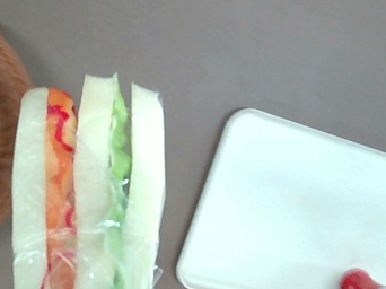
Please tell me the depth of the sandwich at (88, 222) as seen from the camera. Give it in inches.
~4.5 in
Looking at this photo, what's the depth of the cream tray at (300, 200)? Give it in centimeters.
~63.6 cm
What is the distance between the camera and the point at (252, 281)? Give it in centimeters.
~64.1 cm
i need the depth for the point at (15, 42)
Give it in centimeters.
~50.9 cm
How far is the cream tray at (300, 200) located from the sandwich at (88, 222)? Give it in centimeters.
~55.5 cm
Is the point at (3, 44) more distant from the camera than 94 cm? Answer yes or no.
no
